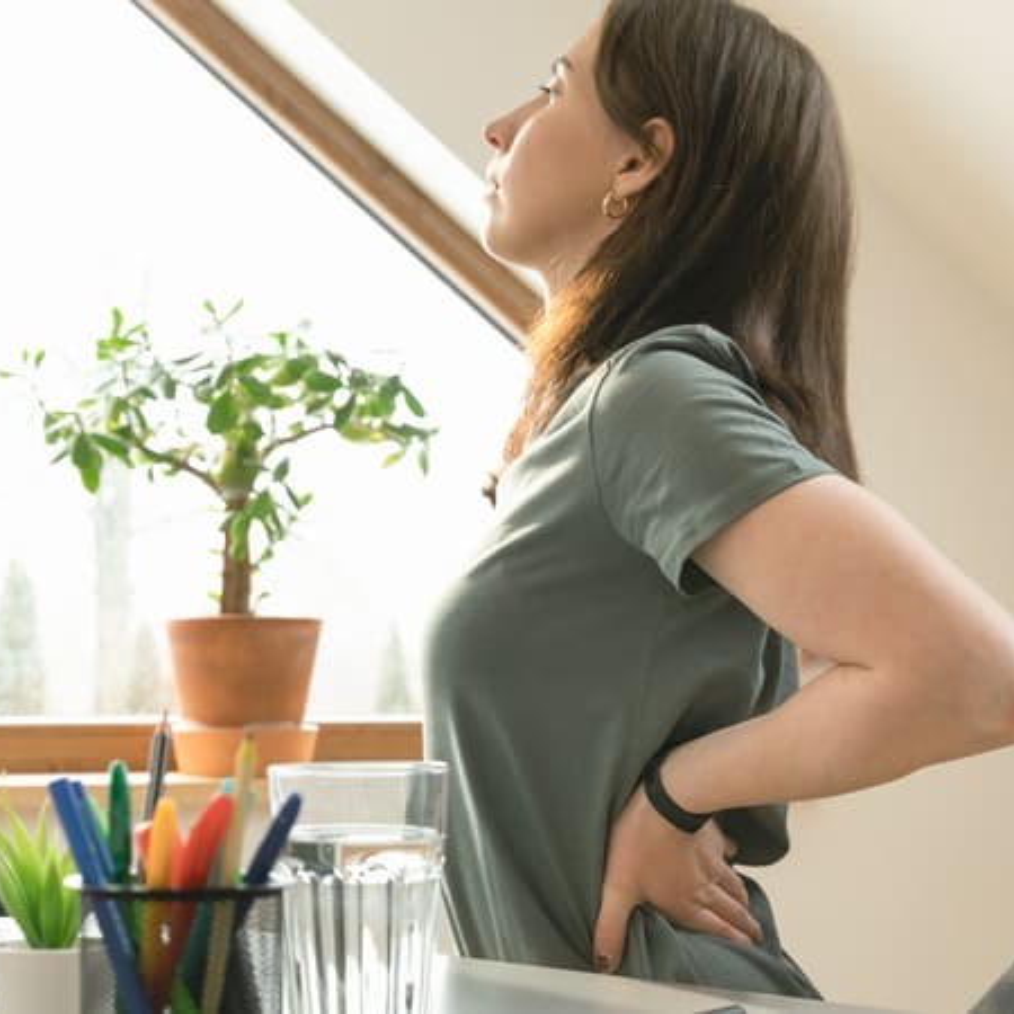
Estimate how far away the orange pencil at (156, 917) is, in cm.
75.5
